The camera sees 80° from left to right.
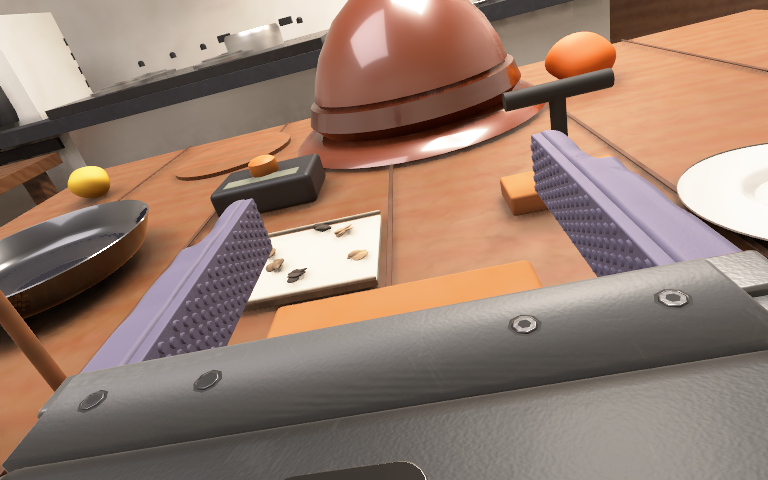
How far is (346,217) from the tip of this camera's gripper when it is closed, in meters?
0.36

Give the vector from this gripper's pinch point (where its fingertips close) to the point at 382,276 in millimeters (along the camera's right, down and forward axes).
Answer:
(-5, 53, 250)

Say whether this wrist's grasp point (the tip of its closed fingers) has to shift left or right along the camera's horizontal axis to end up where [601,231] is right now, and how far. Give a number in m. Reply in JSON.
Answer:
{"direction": "right", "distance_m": 0.051}

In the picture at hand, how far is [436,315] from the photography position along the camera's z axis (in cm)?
7.4

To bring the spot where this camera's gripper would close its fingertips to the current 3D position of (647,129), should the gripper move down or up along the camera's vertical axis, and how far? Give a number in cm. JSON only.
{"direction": "up", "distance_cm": 12.4}

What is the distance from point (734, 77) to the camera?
2.239ft

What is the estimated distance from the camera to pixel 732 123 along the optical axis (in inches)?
21.41

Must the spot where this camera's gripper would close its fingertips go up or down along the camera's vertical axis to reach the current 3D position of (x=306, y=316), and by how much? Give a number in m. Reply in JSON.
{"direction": "down", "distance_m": 0.069}

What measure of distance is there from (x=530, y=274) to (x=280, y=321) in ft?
0.55

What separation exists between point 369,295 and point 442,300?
0.05m

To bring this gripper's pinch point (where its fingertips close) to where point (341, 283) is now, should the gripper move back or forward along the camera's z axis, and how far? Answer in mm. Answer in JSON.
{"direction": "forward", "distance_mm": 232}

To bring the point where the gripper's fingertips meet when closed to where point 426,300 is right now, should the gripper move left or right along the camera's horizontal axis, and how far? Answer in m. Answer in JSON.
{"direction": "right", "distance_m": 0.023}

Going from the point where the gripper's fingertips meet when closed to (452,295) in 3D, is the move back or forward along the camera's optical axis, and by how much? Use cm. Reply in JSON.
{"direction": "forward", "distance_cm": 10.5}

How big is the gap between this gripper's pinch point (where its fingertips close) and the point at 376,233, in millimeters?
314

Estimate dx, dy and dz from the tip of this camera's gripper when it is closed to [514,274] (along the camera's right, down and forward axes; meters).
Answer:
(0.079, 0.040, 0.108)

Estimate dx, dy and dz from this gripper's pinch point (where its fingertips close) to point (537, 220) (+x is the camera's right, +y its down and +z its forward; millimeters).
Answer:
(148, -1, 271)

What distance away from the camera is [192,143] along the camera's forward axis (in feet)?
6.62

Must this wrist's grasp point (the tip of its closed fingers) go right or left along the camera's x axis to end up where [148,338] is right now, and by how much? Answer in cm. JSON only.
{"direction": "left", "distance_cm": 6.1}

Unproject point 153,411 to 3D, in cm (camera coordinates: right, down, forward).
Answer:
(-3.5, 2.6, 7.1)

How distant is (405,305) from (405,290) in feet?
0.06
